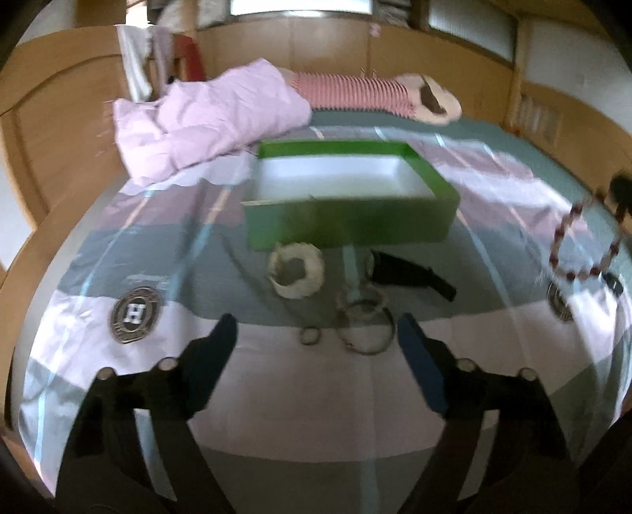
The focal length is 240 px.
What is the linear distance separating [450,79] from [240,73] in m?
1.151

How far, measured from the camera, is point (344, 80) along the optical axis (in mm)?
839

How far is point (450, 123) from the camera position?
2.825ft

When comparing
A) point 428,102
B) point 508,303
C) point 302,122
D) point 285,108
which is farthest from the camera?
point 428,102

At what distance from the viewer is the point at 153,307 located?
23.0cm

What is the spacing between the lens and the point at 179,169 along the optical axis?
0.464 meters

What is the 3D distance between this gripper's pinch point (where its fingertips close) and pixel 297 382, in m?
0.097

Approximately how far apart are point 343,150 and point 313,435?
1.388 ft

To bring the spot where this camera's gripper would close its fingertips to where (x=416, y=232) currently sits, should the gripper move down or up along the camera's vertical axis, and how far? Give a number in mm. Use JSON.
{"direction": "up", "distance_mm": 59}

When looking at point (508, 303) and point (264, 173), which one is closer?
point (508, 303)

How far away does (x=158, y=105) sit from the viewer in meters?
0.472

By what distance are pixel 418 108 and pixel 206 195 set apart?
89.4 cm

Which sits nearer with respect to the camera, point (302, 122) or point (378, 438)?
point (378, 438)

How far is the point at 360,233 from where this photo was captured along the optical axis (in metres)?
0.294

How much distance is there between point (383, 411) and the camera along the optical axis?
165 mm

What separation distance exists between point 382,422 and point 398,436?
0.064 ft

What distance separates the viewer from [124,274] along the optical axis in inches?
10.29

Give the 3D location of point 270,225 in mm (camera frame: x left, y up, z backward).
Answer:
(52, 30, -272)

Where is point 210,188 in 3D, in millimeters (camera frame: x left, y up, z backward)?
(196, 117, -412)

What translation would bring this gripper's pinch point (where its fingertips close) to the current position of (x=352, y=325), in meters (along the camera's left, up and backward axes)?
(-0.036, -0.037, -0.097)

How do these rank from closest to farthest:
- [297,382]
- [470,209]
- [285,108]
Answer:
1. [297,382]
2. [470,209]
3. [285,108]

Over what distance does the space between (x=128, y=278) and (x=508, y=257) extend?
0.554 meters

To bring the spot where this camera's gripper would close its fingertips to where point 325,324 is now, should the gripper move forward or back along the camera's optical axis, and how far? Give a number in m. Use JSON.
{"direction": "forward", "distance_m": 0.097}

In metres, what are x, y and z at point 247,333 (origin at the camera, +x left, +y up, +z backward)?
(0.066, -0.079, -0.218)

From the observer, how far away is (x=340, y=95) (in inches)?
33.05

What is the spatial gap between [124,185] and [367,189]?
1.834 ft

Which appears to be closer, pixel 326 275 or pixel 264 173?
pixel 326 275
